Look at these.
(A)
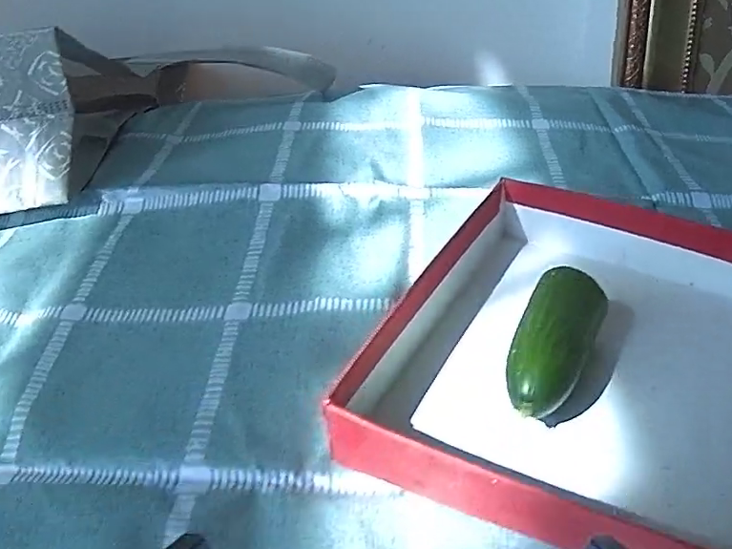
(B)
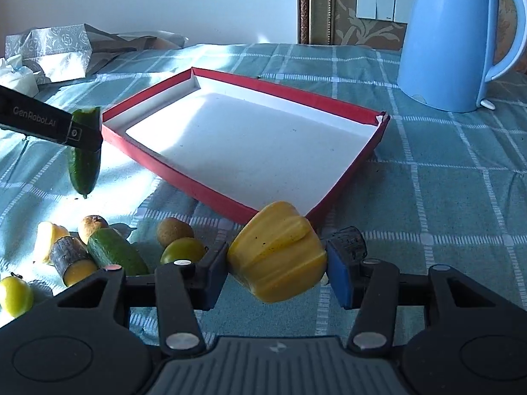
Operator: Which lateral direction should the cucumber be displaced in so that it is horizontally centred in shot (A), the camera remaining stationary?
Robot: Left.
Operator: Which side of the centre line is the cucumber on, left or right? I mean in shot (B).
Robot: Left.
